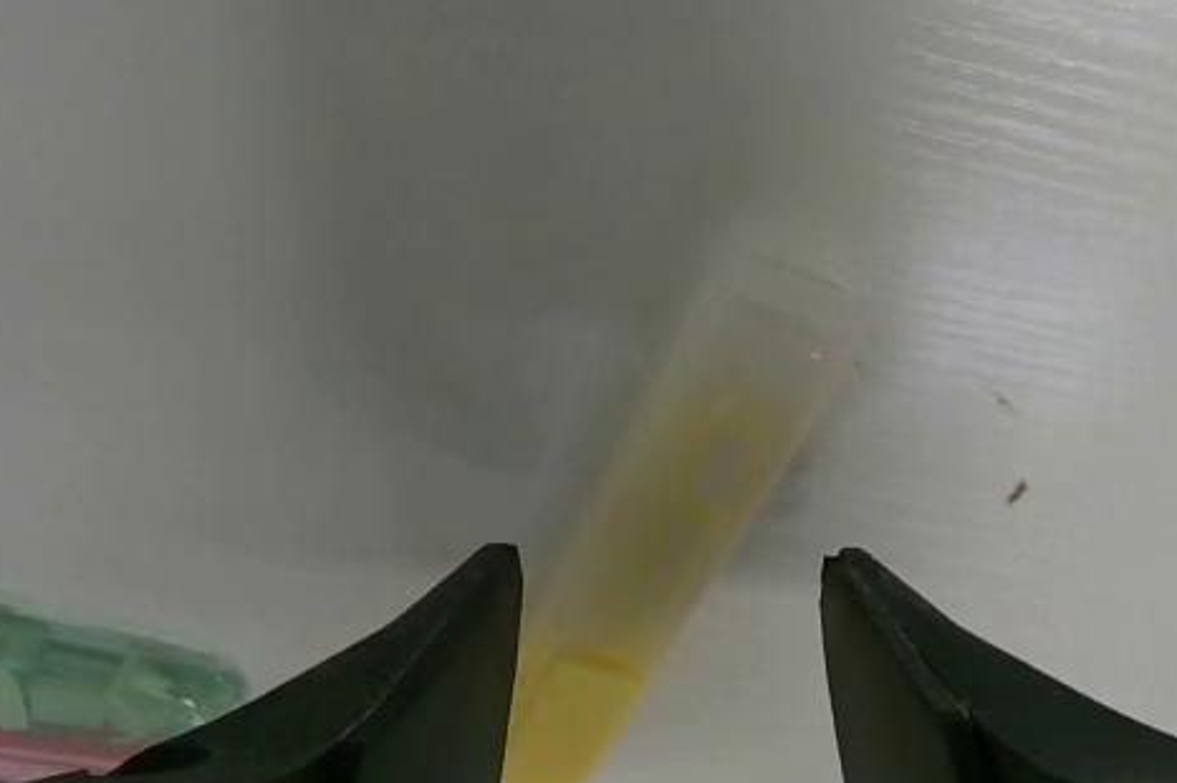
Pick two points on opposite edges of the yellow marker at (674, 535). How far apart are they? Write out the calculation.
Physical size ≈ 2.4 cm
Endpoints: (594, 492), (723, 562)
Size in pixels = √((723 − 594)² + (562 − 492)²) = 147 px
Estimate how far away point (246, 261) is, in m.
0.139
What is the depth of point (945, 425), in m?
0.153
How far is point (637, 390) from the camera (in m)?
0.151
